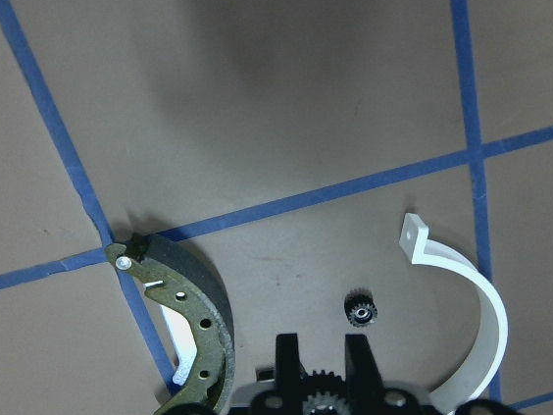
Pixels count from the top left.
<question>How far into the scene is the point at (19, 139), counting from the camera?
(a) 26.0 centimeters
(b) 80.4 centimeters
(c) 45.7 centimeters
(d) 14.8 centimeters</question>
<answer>(a) 26.0 centimeters</answer>
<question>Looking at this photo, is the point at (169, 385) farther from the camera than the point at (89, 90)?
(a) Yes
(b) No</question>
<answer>(a) Yes</answer>
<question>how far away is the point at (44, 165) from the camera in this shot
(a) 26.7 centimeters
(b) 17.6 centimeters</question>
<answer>(a) 26.7 centimeters</answer>
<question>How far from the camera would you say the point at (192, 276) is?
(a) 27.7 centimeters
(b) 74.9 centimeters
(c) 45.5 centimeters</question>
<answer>(a) 27.7 centimeters</answer>
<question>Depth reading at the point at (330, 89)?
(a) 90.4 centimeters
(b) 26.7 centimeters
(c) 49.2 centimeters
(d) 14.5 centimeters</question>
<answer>(b) 26.7 centimeters</answer>
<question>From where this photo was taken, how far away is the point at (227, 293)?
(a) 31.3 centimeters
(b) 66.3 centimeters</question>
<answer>(a) 31.3 centimeters</answer>
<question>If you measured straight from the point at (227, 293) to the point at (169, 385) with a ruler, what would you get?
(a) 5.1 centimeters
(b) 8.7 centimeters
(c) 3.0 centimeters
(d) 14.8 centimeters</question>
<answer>(b) 8.7 centimeters</answer>
